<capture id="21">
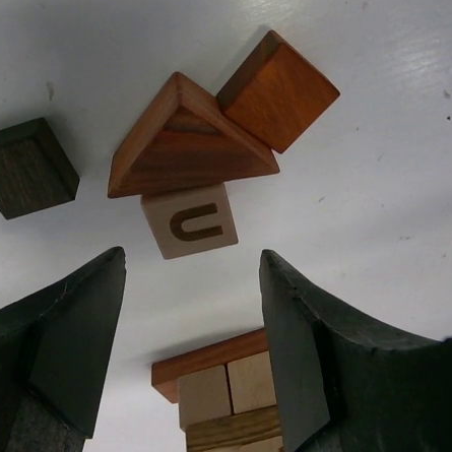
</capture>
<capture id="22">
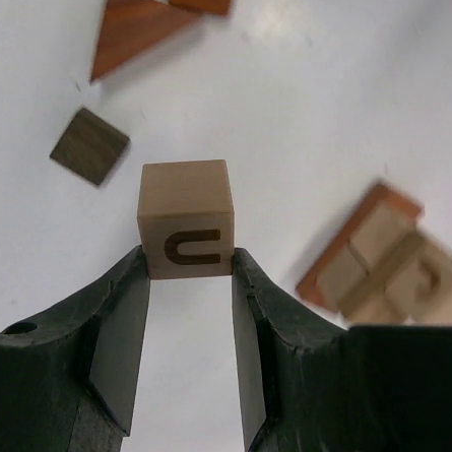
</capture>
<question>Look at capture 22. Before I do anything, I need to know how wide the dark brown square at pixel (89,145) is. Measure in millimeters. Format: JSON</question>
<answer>{"answer_mm": 31}</answer>
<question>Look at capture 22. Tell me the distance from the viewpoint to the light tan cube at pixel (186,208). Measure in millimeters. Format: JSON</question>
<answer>{"answer_mm": 129}</answer>
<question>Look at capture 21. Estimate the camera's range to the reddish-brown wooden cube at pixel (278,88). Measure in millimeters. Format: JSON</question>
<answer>{"answer_mm": 131}</answer>
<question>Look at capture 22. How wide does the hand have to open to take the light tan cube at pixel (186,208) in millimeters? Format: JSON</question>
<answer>{"answer_mm": 31}</answer>
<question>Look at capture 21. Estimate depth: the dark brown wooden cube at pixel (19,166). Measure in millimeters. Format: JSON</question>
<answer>{"answer_mm": 140}</answer>
